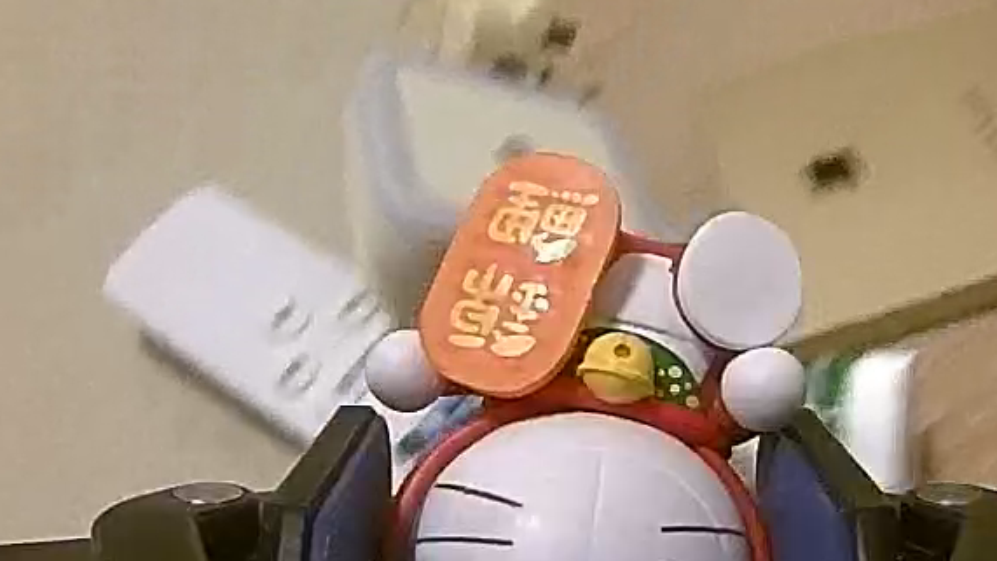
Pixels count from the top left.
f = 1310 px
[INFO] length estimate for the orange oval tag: 2.8 centimeters.
